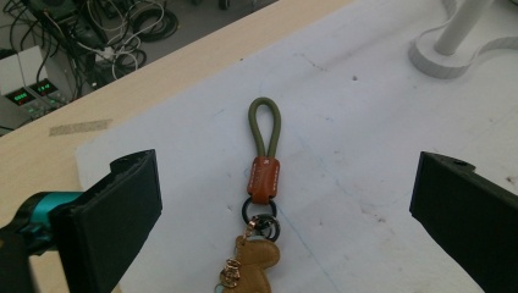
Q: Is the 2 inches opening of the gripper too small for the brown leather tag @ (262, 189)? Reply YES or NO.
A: NO.
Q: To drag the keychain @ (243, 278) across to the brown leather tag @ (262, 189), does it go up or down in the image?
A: Up.
